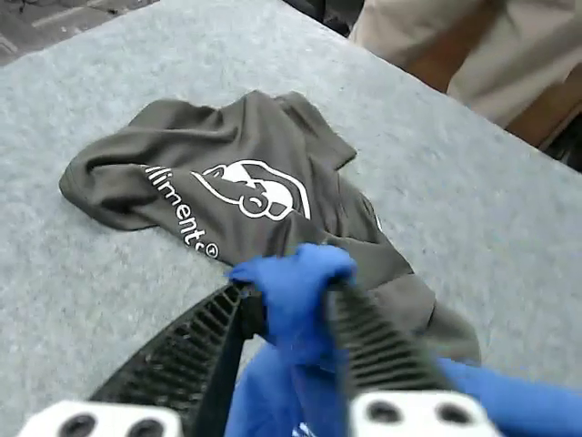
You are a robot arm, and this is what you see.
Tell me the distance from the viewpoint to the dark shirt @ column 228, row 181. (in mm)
362 mm
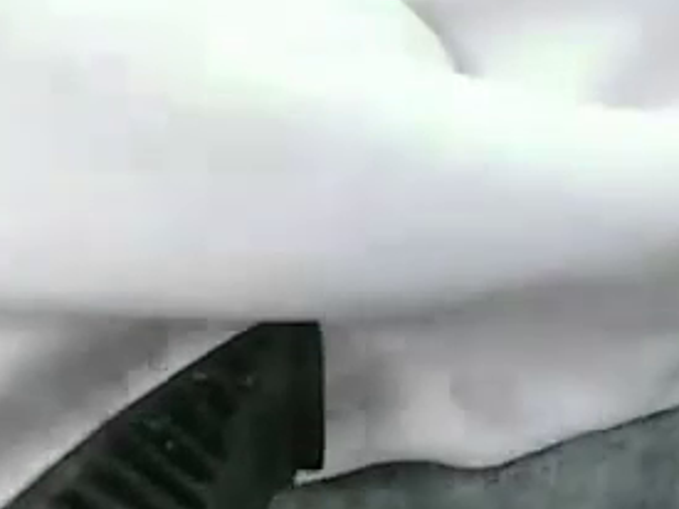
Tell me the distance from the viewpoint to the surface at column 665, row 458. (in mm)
129 mm
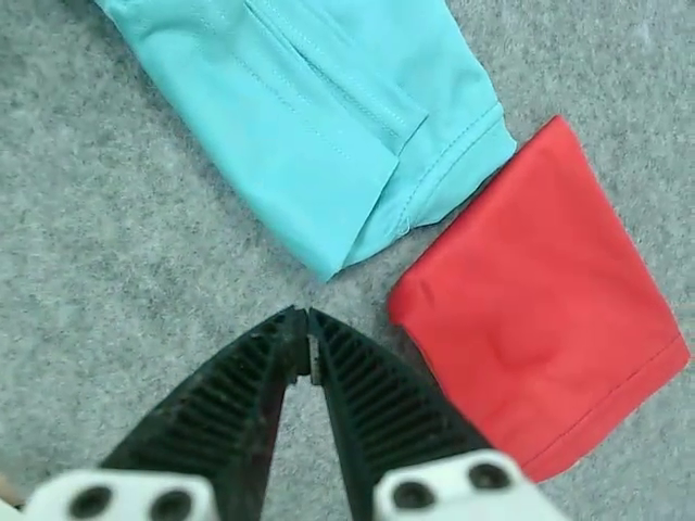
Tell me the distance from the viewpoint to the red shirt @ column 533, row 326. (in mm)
267 mm
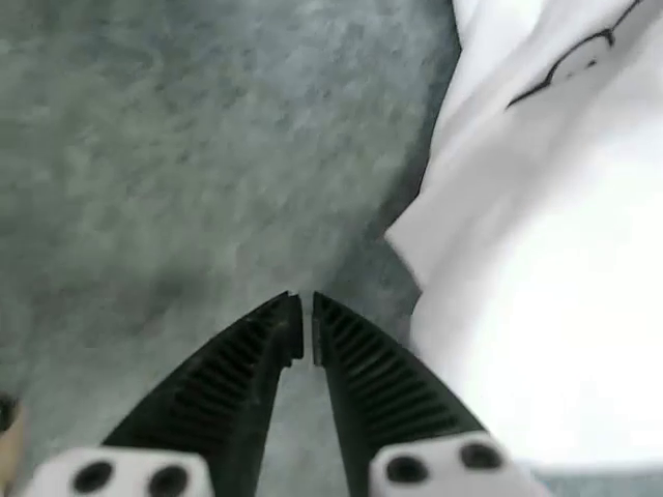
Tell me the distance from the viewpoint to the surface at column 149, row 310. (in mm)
174 mm
